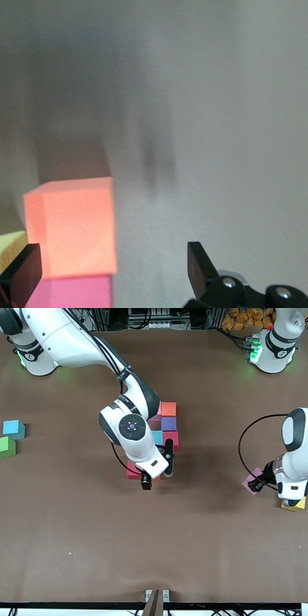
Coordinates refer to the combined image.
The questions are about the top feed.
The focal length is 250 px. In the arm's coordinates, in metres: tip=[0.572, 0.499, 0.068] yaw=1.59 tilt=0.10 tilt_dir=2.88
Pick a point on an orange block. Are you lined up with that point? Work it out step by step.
Orange block: at (75, 224)
Going straight down, the gripper lands at: (115, 243)
Offset right in the image ≈ -0.027 m
Offset up in the image ≈ 0.014 m
Image right, in the arm's axes = (cos(yaw), sin(yaw)) = (cos(1.59), sin(1.59)) = (-0.019, 1.000)
Image up, in the arm's axes = (-sin(yaw), cos(yaw)) = (-1.000, -0.019)
Move = offset right × image right + offset up × image up = -0.027 × (-0.019, 1.000) + 0.014 × (-1.000, -0.019) = (-0.013, -0.027) m
Goal = tip + move = (0.572, 0.499) + (-0.013, -0.027) = (0.559, 0.472) m
Length of the move = √((-0.013)² + (-0.027)²) = 0.030 m
Lined up (within 0.02 m)? 0.030 ≥ 0.02, so no
